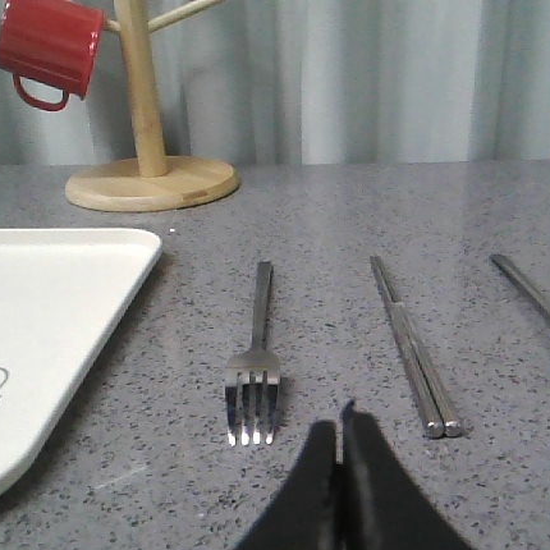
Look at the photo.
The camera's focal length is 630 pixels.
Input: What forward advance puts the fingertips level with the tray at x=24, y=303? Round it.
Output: Looking down the gripper's axis, the fingertips are behind the tray at x=24, y=303 by 9 inches.
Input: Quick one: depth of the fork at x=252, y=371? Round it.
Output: The z-distance from the camera to the fork at x=252, y=371 is 11 inches.
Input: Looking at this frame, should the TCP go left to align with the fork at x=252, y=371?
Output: yep
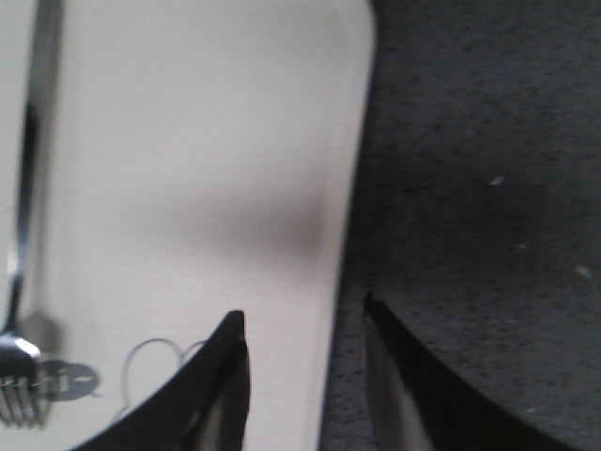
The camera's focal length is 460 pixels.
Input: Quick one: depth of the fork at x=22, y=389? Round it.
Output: The z-distance from the camera to the fork at x=22, y=389 is 8 inches.
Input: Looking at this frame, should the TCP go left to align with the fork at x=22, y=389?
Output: yep
